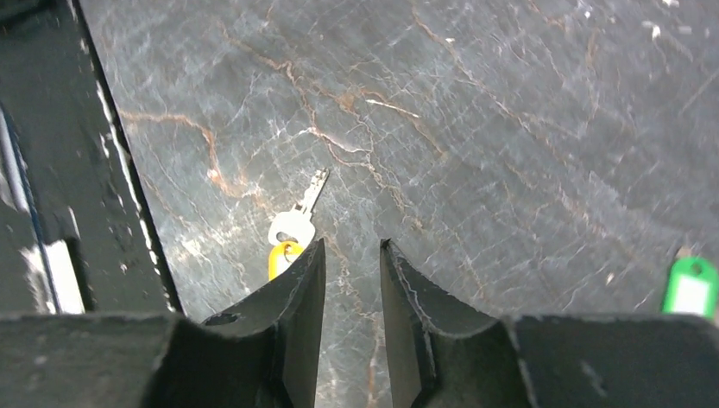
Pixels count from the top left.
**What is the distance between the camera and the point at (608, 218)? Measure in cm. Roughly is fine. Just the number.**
21

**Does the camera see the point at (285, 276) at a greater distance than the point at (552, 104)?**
no

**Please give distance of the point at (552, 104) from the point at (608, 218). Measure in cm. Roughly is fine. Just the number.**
7

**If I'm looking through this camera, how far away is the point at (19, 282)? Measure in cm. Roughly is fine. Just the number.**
21

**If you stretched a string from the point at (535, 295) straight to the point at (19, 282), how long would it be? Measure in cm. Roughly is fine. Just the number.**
29

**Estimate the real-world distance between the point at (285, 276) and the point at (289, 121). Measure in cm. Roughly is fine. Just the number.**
14

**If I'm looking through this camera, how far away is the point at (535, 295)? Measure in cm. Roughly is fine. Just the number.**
20

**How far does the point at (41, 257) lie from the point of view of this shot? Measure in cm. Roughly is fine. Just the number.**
21

